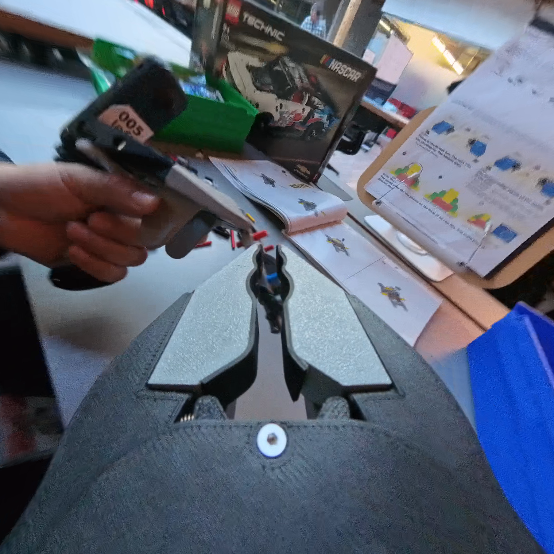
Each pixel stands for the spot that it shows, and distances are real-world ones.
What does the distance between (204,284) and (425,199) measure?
53.6 cm

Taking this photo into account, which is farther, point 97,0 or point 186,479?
point 97,0

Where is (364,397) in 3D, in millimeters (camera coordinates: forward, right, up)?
(63, 22, -30)

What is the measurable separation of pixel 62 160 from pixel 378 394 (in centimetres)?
27.1

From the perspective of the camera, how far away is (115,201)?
0.538 ft

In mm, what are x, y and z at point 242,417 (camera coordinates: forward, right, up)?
(220, -31, -123)

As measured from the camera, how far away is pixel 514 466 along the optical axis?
9.63 inches

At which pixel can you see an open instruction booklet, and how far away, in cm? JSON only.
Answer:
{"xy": [294, 195], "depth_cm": 51.8}

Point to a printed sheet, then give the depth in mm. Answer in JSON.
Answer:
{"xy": [473, 173], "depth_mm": 471}

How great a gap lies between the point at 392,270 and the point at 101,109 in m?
0.489

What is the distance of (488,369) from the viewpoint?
346 mm

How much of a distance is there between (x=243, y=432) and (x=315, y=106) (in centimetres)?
67.1

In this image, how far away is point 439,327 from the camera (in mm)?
428

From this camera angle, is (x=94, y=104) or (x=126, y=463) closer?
(x=126, y=463)

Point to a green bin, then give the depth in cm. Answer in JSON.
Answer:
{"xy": [205, 125], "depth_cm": 51.2}

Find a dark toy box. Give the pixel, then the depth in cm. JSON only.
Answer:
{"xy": [288, 97], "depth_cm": 58.1}

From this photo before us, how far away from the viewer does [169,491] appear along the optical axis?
4.3 cm

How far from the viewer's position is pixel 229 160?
55.5 cm

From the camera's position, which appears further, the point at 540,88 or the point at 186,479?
the point at 540,88

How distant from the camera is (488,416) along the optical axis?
30.3 cm

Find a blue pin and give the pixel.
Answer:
(272, 277)

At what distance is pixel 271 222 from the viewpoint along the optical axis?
45.1 centimetres
